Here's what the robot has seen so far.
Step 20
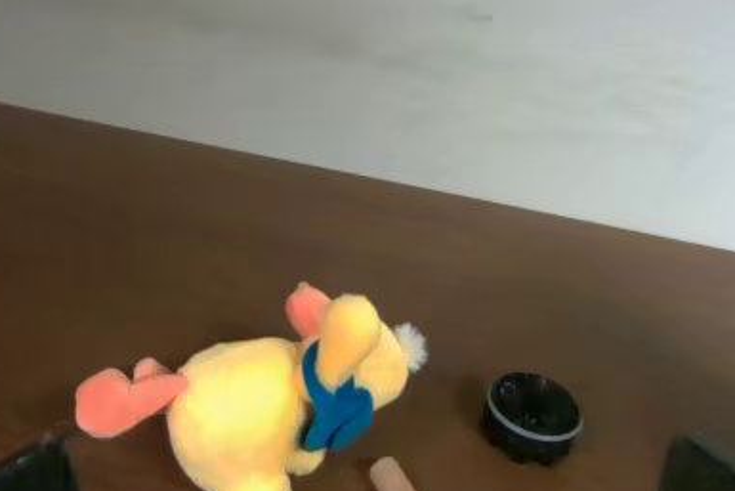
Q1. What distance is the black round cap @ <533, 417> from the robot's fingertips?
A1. 26.9 cm

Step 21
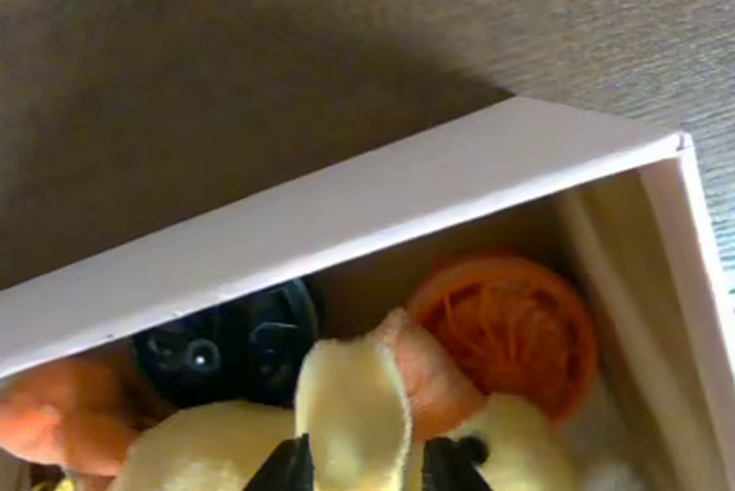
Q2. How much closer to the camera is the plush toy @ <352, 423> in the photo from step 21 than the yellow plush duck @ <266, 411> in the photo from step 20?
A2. 15.9 cm

